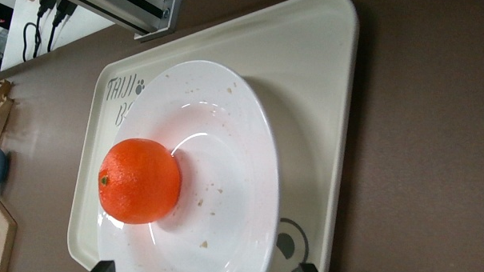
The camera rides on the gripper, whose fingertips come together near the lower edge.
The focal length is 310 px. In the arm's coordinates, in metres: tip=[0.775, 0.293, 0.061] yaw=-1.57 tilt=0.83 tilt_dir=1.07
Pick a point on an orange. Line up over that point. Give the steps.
Orange: at (140, 172)
Spot straight below the gripper: (255, 264)
Offset right in the picture ~ -0.092 m
Offset up in the picture ~ 0.068 m
Picture right, in the arm's axes = (cos(yaw), sin(yaw)) = (cos(-1.57), sin(-1.57)) = (0.001, -1.000)
Picture up, in the arm's axes = (-sin(yaw), cos(yaw)) = (1.000, 0.001)
Move = offset right * picture right + offset up * picture up = -0.092 * (0.001, -1.000) + 0.068 * (1.000, 0.001) = (0.068, 0.092) m
New position = tip + move = (0.775, 0.293) + (0.068, 0.092) = (0.843, 0.385) m
Length of the move = sqrt(0.068**2 + 0.092**2) = 0.114 m
Lined up before moving (within 0.02 m)? 0.114 >= 0.02, so no
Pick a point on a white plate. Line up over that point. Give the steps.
White plate: at (191, 268)
Spot straight below the gripper: (255, 264)
Offset right in the picture ~ -0.081 m
Offset up in the picture ~ -0.008 m
Picture right, in the arm's axes = (cos(yaw), sin(yaw)) = (cos(-1.57), sin(-1.57)) = (0.001, -1.000)
Picture up, in the arm's axes = (-sin(yaw), cos(yaw)) = (1.000, 0.001)
Move = offset right * picture right + offset up * picture up = -0.081 * (0.001, -1.000) + (-0.008) * (1.000, 0.001) = (-0.008, 0.081) m
New position = tip + move = (0.775, 0.293) + (-0.008, 0.081) = (0.767, 0.374) m
Length of the move = sqrt((-0.008)**2 + 0.081**2) = 0.081 m
Lined up before moving (within 0.02 m)? 0.081 >= 0.02, so no
